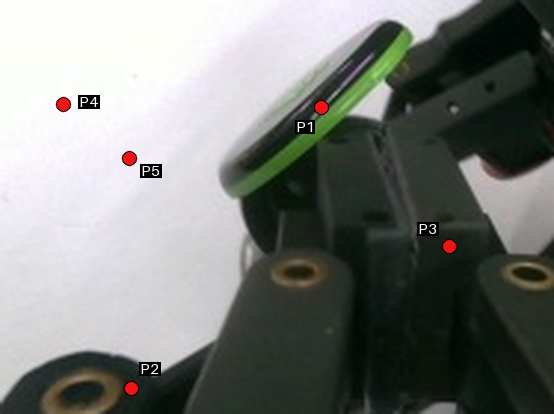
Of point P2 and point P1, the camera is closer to point P2.
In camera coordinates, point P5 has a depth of 25.6 centimeters.
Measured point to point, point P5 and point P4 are 4.0 centimeters apart.
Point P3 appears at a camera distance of 8.5 centimeters.
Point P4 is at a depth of 27.2 centimeters.
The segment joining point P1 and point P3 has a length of 4.8 centimeters.
